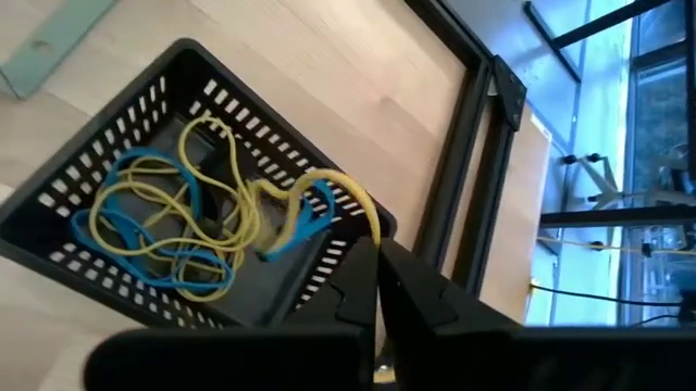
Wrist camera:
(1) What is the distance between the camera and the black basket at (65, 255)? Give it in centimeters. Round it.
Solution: It's 14 centimeters away.
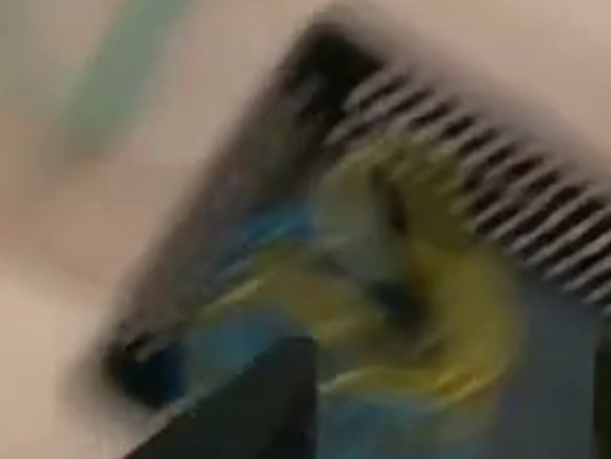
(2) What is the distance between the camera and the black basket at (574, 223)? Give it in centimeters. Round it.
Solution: It's 25 centimeters away.
